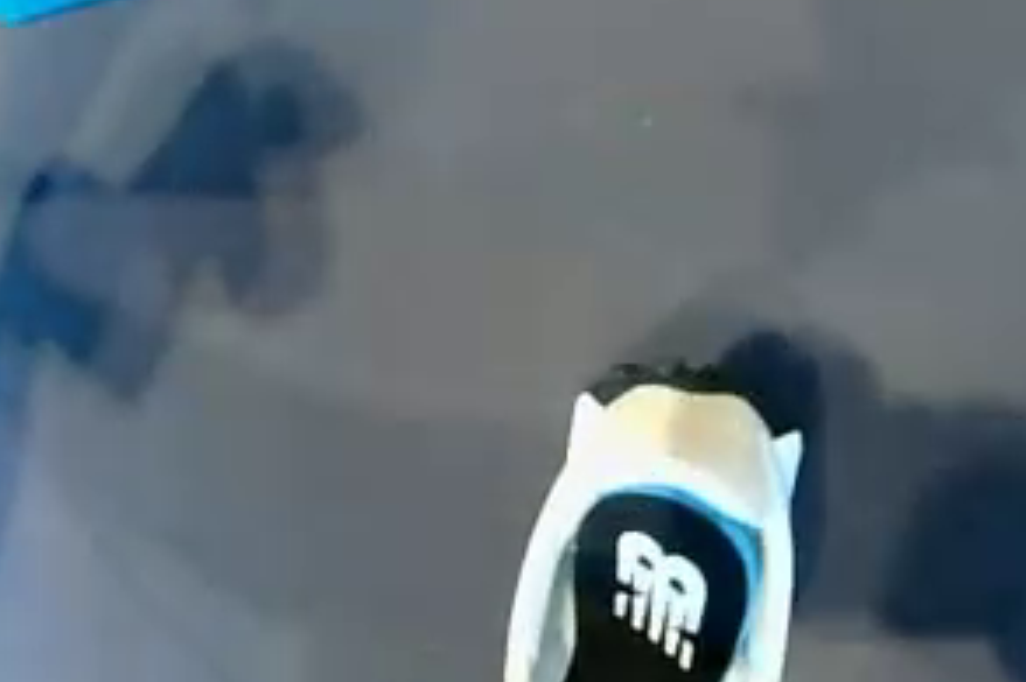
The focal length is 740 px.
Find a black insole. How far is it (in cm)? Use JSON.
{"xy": [660, 578], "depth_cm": 22.1}
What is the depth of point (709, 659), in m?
0.230
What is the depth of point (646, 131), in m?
0.299
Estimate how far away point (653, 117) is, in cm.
29.8
